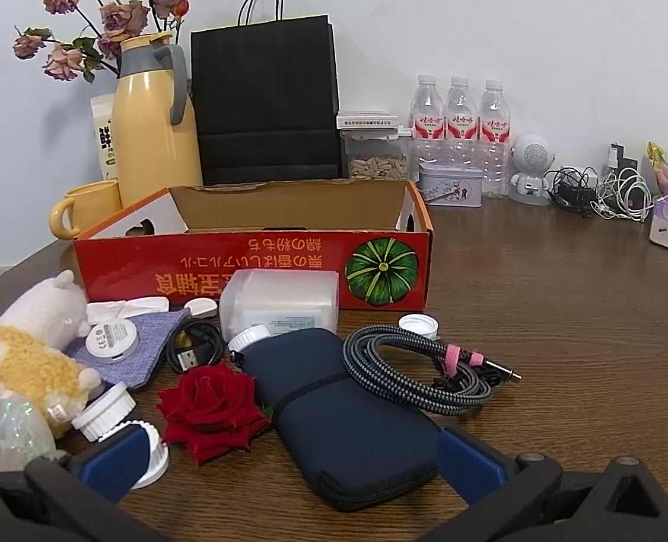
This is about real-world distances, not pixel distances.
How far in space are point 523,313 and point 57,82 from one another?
103.8cm

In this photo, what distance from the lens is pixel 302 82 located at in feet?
2.260

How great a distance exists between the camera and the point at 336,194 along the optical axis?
0.558 metres

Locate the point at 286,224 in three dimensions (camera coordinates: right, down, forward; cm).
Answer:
(-6.2, -6.1, 58.0)

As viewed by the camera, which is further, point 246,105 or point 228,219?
point 246,105

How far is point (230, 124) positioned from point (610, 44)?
0.774m

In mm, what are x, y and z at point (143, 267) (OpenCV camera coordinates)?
(-168, -6, 368)

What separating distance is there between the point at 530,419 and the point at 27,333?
325 mm

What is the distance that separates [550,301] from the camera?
386 millimetres

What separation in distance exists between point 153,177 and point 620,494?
0.673m

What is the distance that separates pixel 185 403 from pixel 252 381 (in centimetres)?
4.0

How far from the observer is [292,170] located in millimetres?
745

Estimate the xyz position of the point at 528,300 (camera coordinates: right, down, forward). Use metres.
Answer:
(0.183, 0.024, 0.387)

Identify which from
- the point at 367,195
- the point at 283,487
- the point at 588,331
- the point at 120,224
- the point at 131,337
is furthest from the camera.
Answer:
the point at 367,195

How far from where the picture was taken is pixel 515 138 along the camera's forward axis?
0.774 m

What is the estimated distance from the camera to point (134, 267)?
36.9 cm

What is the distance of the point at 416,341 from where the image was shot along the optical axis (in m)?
0.281

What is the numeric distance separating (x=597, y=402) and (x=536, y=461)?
0.697ft

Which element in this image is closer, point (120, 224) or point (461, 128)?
point (120, 224)

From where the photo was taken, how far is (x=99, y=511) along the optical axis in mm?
59

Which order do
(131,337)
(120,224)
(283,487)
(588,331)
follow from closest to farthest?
1. (283,487)
2. (131,337)
3. (588,331)
4. (120,224)

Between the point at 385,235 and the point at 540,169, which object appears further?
the point at 540,169

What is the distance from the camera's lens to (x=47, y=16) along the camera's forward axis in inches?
29.48
